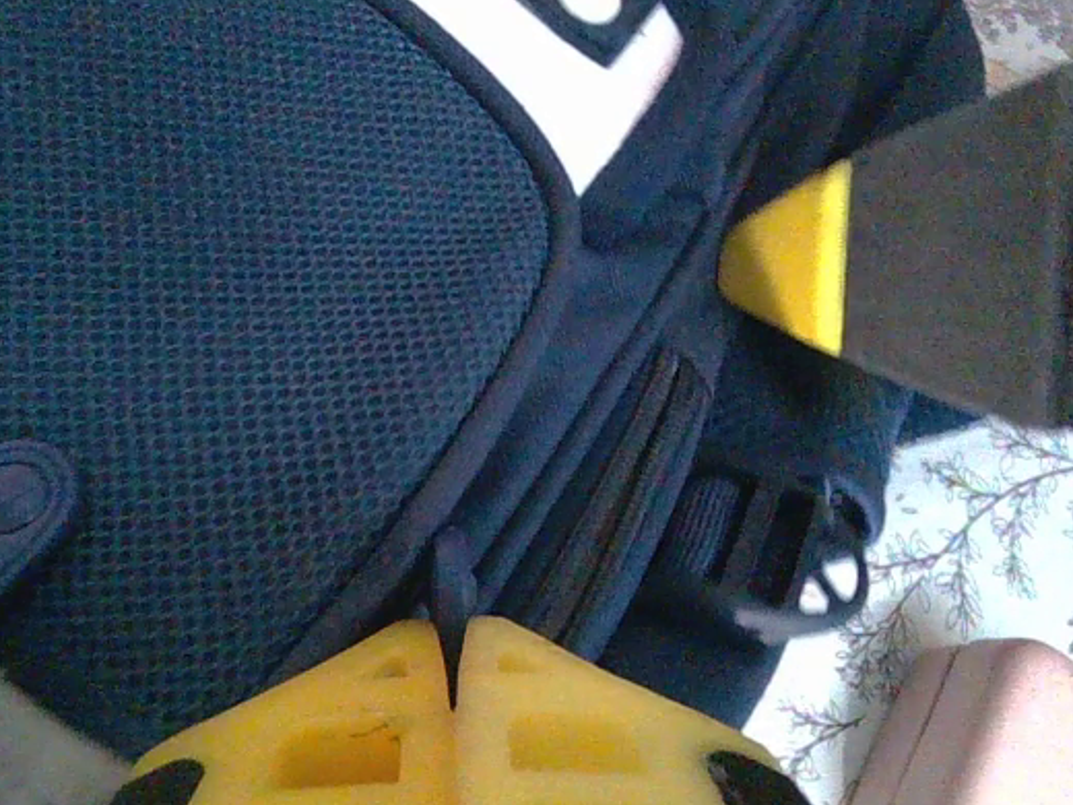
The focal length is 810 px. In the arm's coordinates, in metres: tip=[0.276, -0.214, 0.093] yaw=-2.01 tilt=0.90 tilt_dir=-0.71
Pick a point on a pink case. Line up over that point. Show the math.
Pink case: at (981, 758)
Going straight down, the gripper lands at: (439, 669)
Offset right in the image ≈ 0.134 m
Offset up in the image ≈ -0.014 m
Image right, in the arm's axes = (cos(yaw), sin(yaw)) = (cos(-2.01), sin(-2.01)) = (-0.425, -0.905)
Image up, in the arm's axes = (-sin(yaw), cos(yaw)) = (0.905, -0.425)
Move = offset right × image right + offset up × image up = 0.134 × (-0.425, -0.905) + (-0.014) × (0.905, -0.425) = (-0.070, -0.115) m
Target = tip + move = (0.276, -0.214) + (-0.070, -0.115) = (0.206, -0.329) m
Length of the move = √((-0.070)² + (-0.115)²) = 0.135 m
Lined up before moving (within 0.02 m)? 0.135 ≥ 0.02, so no
